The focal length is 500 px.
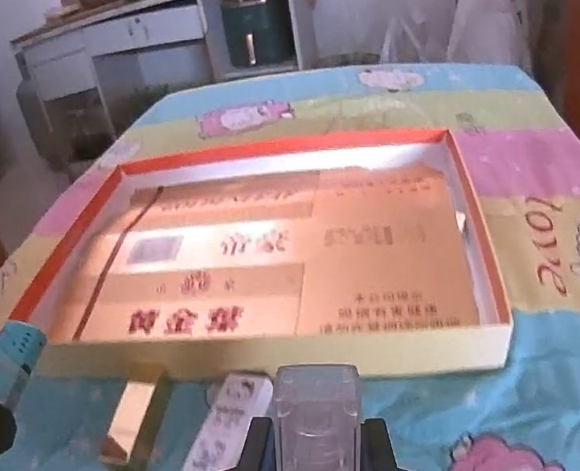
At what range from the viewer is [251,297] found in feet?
1.003

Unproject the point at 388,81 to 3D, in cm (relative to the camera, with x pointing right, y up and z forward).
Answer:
(12.4, 20.3, 61.7)

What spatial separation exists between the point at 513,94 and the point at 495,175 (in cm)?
22.3

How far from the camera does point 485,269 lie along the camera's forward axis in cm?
26.4

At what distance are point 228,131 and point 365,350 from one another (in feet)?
1.272

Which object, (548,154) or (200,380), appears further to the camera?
(548,154)

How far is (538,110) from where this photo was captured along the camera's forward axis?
49.7cm

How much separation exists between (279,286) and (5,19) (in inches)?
110.13

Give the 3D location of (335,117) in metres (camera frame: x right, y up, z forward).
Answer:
(0.048, 0.130, 0.531)

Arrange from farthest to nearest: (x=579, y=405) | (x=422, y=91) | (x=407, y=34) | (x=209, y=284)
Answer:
(x=407, y=34)
(x=422, y=91)
(x=209, y=284)
(x=579, y=405)

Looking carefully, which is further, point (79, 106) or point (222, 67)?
point (79, 106)

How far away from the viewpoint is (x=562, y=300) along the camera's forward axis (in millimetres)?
259

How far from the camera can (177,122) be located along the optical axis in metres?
0.620

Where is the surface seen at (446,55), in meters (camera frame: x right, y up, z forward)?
(0.520, 0.632, 1.570)

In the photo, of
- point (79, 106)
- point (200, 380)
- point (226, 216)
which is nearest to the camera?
point (200, 380)

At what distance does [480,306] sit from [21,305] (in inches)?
11.56

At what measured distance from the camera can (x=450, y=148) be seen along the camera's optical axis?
1.240ft

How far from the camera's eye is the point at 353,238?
33.0 centimetres

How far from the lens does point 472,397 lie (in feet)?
0.713

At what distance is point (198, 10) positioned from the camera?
1.642 meters

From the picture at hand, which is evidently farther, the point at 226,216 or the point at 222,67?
the point at 222,67

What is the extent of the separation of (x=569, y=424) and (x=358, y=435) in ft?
0.496

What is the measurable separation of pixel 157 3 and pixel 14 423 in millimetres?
1781
